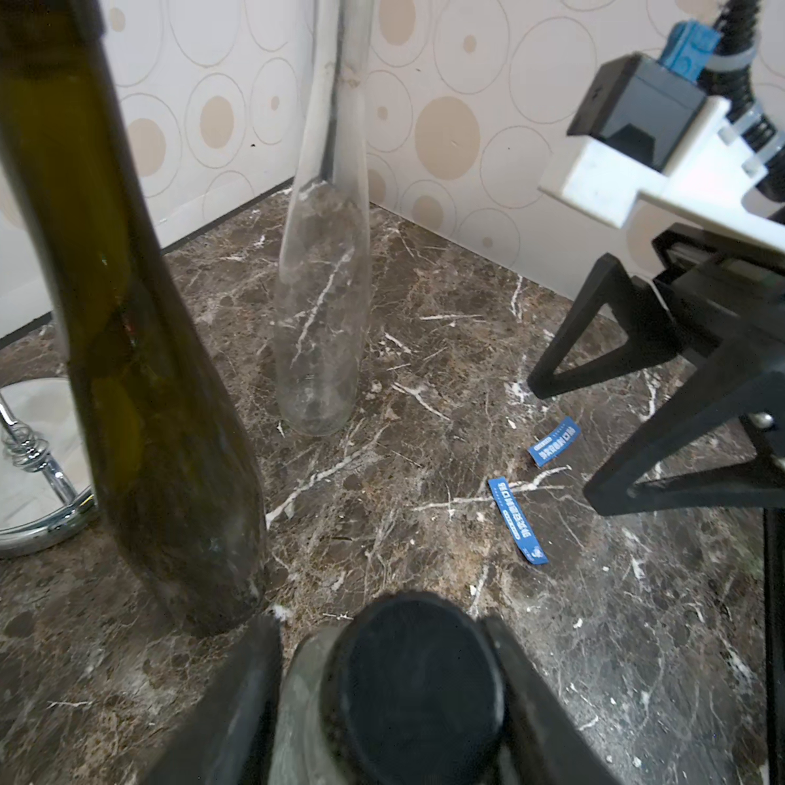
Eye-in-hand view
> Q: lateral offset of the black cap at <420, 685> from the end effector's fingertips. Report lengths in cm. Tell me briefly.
Maybe 0.7 centimeters right.
